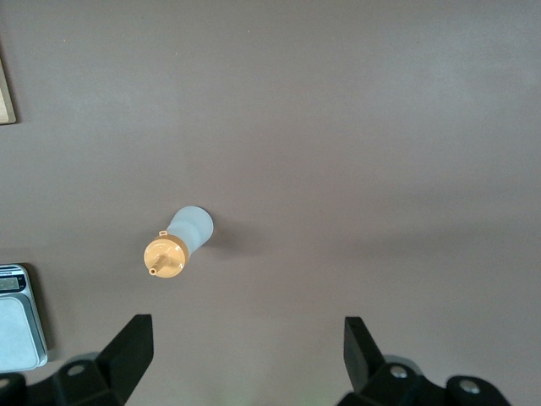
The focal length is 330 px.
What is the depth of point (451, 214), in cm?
55.8
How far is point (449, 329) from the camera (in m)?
0.606
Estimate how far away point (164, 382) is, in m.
0.642
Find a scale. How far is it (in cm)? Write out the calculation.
Pixel: (23, 348)
Opposite edges: (23, 268), (23, 370)
Size in pixels = 370 - 268 = 102 px
Actual size ≈ 19.1 cm
Depth = focal length * actual size / size in pixels = 330 * 19.1 / 102 = 61.8 cm
